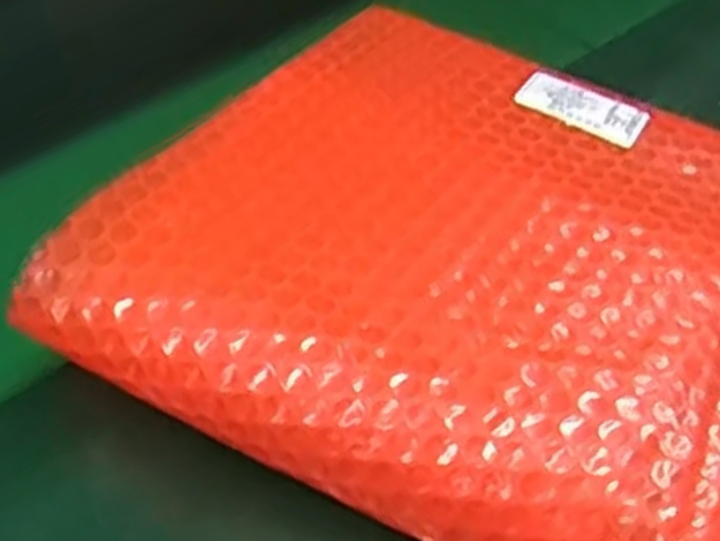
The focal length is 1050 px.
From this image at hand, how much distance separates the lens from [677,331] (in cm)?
35.6

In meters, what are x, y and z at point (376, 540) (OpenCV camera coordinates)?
(0.005, 0.090, 0.346)

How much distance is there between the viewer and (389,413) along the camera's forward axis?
32.5 centimetres

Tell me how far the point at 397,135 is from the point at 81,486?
0.180m

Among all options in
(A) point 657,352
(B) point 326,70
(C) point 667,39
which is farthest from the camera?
(C) point 667,39

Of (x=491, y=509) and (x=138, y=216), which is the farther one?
(x=138, y=216)

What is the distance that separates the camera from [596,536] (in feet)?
1.025

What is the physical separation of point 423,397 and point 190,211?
0.350ft

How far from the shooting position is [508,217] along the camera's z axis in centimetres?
39.3

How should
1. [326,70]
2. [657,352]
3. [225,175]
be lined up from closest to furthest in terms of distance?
[657,352]
[225,175]
[326,70]

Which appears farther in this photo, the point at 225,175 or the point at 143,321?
the point at 225,175

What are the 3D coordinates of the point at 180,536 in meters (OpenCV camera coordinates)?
(-0.060, 0.088, 0.340)

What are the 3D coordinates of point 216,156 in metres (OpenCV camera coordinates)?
(-0.054, -0.042, 0.392)

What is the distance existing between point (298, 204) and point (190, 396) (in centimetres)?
8.4

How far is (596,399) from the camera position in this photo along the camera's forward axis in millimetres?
336

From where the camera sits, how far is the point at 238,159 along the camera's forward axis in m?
0.394

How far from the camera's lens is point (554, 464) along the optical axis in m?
0.320

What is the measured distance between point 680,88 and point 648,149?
0.132m

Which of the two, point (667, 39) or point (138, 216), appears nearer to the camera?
point (138, 216)

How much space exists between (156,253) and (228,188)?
0.142 feet

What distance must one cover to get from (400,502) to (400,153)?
0.144 meters

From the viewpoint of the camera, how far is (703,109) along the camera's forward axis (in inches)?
21.54

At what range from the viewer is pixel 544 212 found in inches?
15.63
